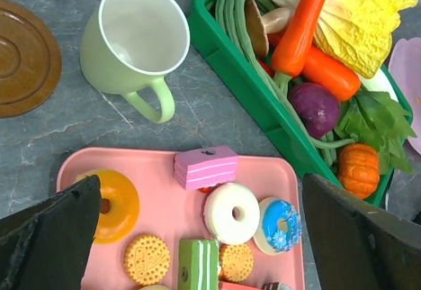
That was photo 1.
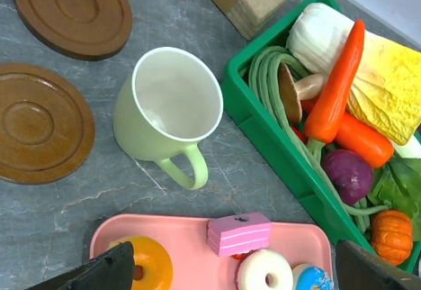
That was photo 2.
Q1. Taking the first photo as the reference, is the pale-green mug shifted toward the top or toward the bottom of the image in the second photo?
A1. Toward the bottom.

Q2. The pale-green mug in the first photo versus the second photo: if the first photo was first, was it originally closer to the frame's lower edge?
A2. No.

